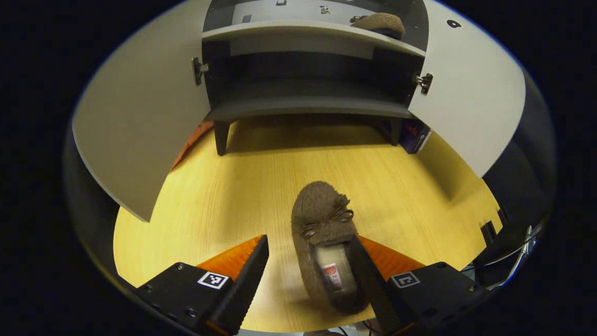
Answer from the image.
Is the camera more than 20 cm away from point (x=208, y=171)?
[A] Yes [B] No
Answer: [A]
